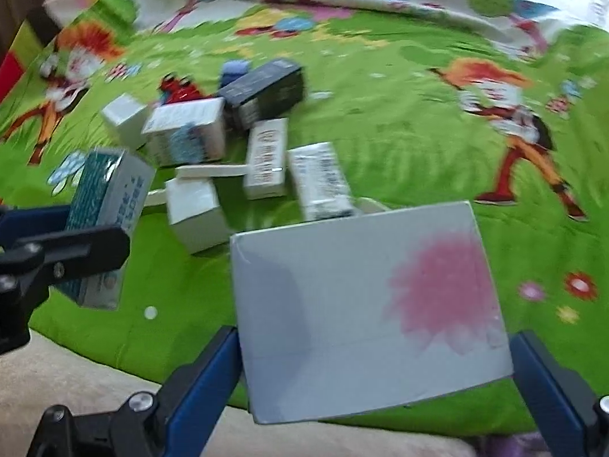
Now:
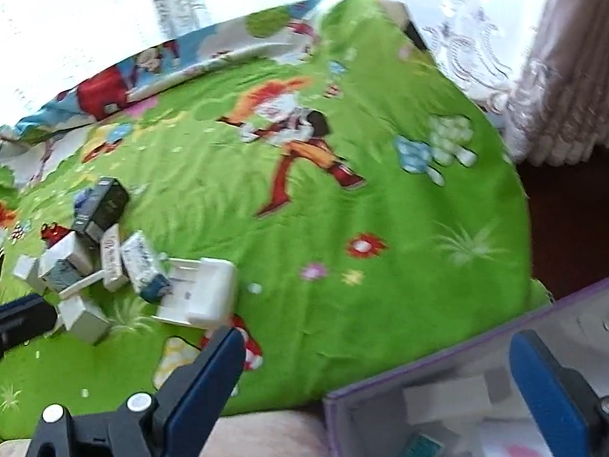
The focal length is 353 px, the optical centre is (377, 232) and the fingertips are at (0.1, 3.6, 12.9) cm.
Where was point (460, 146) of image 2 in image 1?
out of view
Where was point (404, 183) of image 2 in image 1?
out of view
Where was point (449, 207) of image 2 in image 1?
out of view
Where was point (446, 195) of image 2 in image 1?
out of view
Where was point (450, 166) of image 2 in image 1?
out of view
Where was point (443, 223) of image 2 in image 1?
out of view
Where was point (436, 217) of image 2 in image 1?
out of view
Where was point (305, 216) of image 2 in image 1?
[530, 226]
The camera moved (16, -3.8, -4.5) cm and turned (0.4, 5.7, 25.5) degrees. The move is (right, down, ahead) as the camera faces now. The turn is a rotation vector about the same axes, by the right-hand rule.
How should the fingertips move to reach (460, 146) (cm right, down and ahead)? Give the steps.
In image 1: out of view, so can't triangulate
Depth by eye ~ 33.4 cm
Right of the camera ~ 8.1 cm
Down from the camera ~ -8.4 cm
From the fingertips = (right, down, depth) - fingertips = (8.1, -8.4, 33.4) - (0.1, 3.6, 12.9) = (8.0, -12.0, 20.5) cm
Between the fingers? no
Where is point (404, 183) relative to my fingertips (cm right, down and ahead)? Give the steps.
In image 1: out of view, so can't triangulate
Depth by eye ~ 34.3 cm
Right of the camera = (x - centre x) * depth / focal length = (404 - 377) * 34.3 / 353 = 2.6 cm
Down from the camera = (y - centre y) * depth / focal length = (183 - 232) * 34.3 / 353 = -4.8 cm
From the fingertips = (right, down, depth) - fingertips = (2.6, -4.8, 34.3) - (0.1, 3.6, 12.9) = (2.5, -8.4, 21.4) cm
Between the fingers? no
